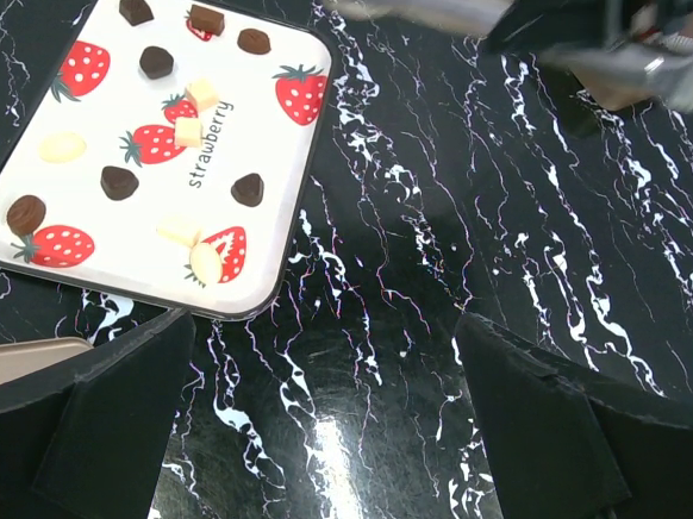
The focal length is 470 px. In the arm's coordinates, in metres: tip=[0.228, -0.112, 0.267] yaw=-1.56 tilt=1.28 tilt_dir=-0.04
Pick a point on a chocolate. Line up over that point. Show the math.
Chocolate: at (26, 213)
Spot straight below the gripper: (270, 411)
Error right in the picture ≈ -0.218 m
Error up in the picture ≈ 0.152 m
Picture right, in the arm's axes = (cos(yaw), sin(yaw)) = (cos(-1.56), sin(-1.56)) = (0.011, -1.000)
Picture up, in the arm's axes = (-sin(yaw), cos(yaw)) = (1.000, 0.011)
Move = error right × picture right + error up × picture up = -0.218 × (0.011, -1.000) + 0.152 × (1.000, 0.011) = (0.150, 0.220) m
Goal = tip + move = (0.228, -0.112) + (0.150, 0.220) = (0.378, 0.108) m
Length of the move = √(0.150² + 0.220²) = 0.266 m
Lined up before moving (within 0.02 m)? 0.266 ≥ 0.02, so no
